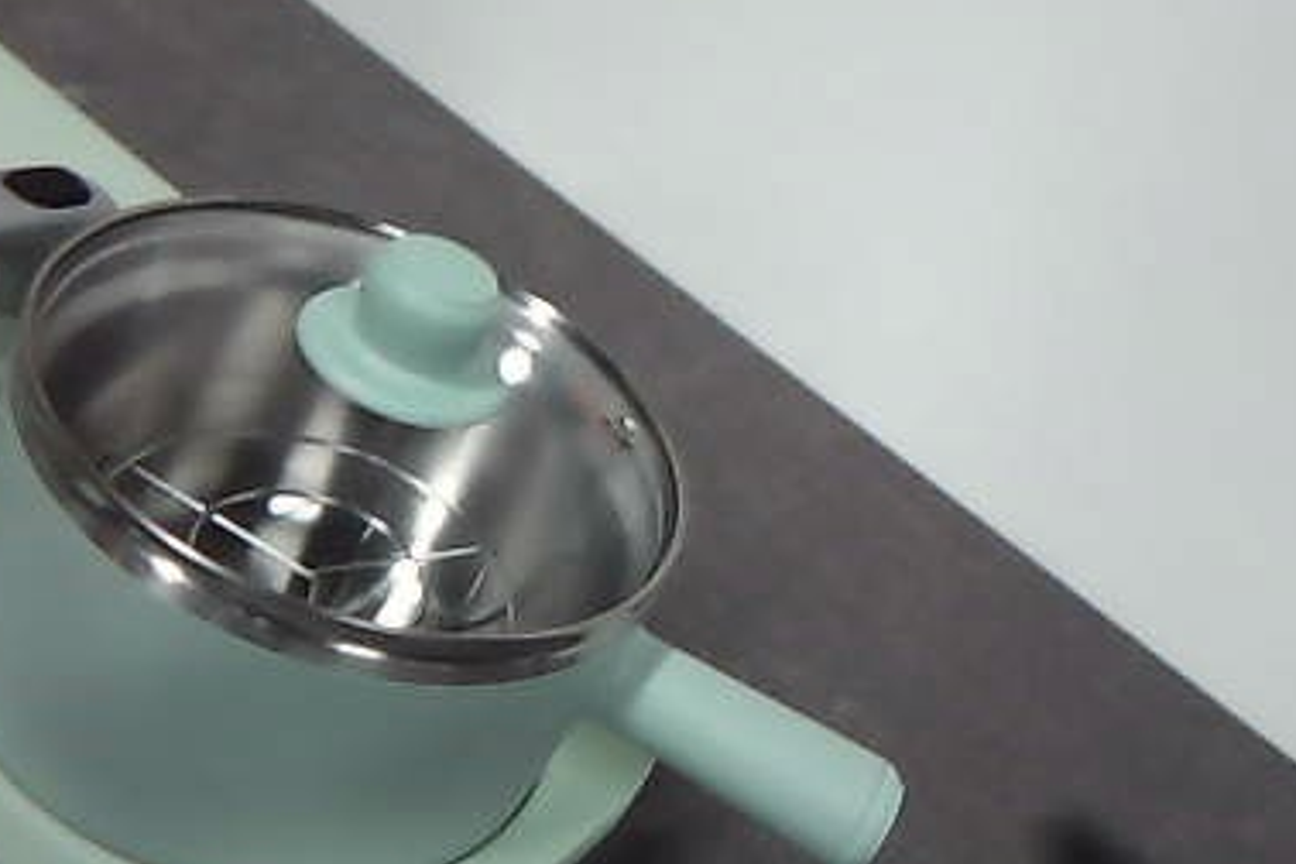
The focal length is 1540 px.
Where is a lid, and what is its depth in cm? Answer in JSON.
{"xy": [365, 457], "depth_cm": 42.7}
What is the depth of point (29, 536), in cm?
32.6
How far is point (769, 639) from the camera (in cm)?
63.0
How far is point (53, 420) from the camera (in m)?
0.317
